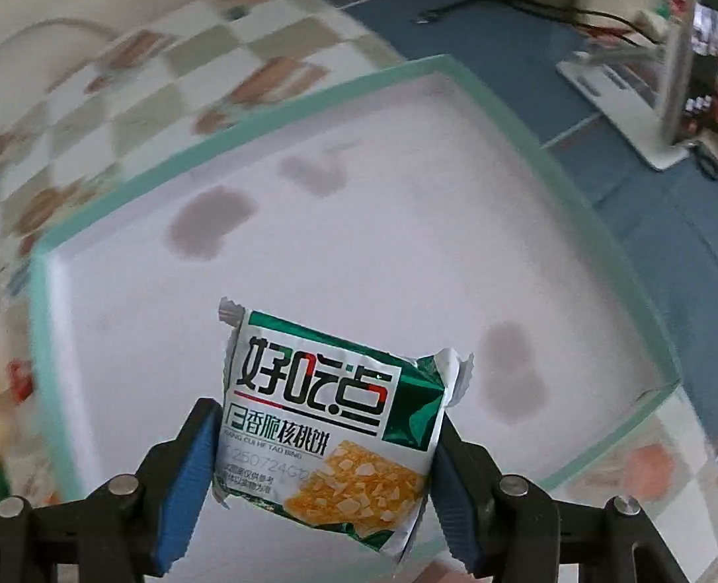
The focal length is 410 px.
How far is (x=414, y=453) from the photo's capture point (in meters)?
0.096

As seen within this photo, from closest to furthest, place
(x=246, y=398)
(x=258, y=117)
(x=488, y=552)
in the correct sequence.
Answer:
1. (x=488, y=552)
2. (x=246, y=398)
3. (x=258, y=117)

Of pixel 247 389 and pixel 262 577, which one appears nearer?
pixel 247 389

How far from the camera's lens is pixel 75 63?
1.066ft

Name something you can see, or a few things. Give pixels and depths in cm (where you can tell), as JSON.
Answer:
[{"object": "stand", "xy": [669, 31]}, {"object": "tray", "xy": [239, 138], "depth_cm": 21.8}]

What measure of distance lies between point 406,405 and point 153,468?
0.062 meters

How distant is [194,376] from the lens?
0.617ft

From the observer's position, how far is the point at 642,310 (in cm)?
16.3

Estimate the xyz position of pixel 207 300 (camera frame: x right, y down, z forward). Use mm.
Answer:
(-79, 4, 203)

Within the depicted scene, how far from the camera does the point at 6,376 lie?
0.641 feet

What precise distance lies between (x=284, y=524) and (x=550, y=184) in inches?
8.48

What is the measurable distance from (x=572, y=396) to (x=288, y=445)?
0.468ft

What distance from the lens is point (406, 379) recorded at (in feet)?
0.327

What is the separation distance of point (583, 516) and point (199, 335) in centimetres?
18.5

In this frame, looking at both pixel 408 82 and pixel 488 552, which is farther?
pixel 408 82

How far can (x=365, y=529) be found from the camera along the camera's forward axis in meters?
0.094

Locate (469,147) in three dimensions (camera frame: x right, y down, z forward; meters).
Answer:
(0.068, -0.086, 0.228)

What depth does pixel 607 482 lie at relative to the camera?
0.155m
